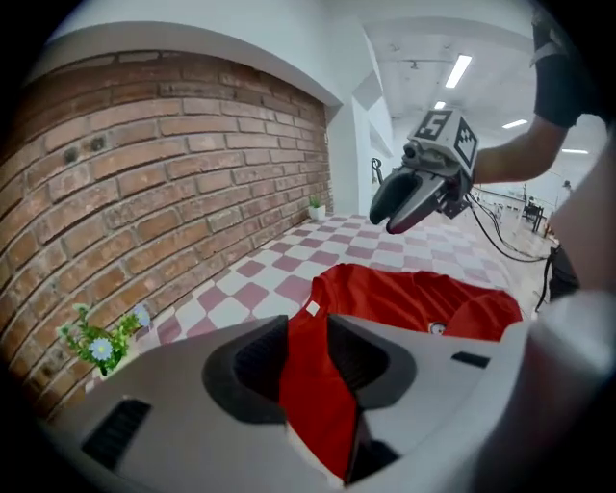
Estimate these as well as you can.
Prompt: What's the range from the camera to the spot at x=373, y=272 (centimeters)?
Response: The spot at x=373, y=272 sits about 30.9 cm away.

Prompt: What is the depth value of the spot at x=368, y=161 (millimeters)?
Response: I'd say 1016 mm.

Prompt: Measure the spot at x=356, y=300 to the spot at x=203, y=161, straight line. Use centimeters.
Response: Somewhere around 50.9 cm.

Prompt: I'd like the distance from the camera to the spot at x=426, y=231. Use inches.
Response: Approximately 19.7 in.

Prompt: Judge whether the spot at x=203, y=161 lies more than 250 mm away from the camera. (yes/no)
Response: Yes

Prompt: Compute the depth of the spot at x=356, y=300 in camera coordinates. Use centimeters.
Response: Close to 25.9 cm.

